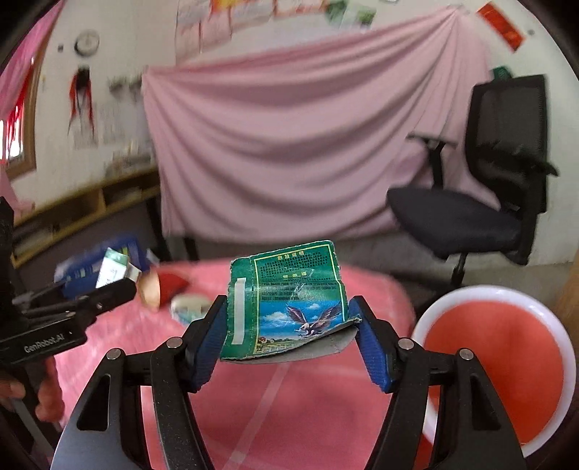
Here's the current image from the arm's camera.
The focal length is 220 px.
Question: What's the range from the camera to the surface at (168, 348), in cm? Roughly is fine.
Answer: 7

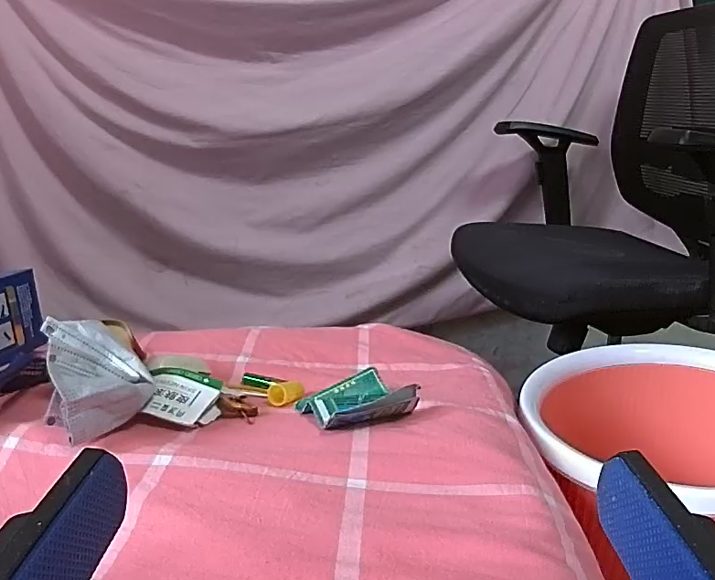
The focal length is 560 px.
Question: What's the range from the camera to the surface at (522, 300), in cm? Roughly is fine.
Answer: 73

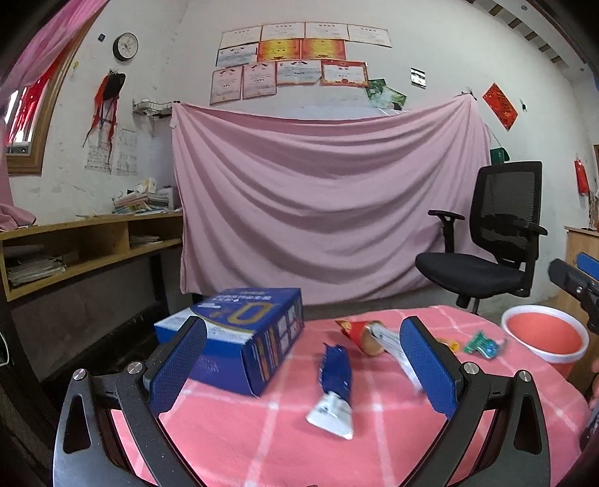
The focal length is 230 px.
Question: What's the range from the camera to the surface at (162, 148), in cm? Roughly is fine.
Answer: 112

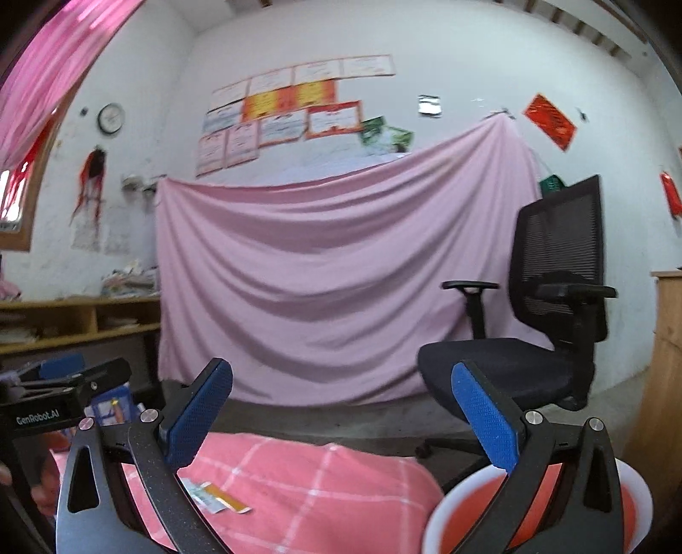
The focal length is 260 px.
Question: What's the range from the camera to the surface at (235, 255), in cm? Roughly is fine.
Answer: 108

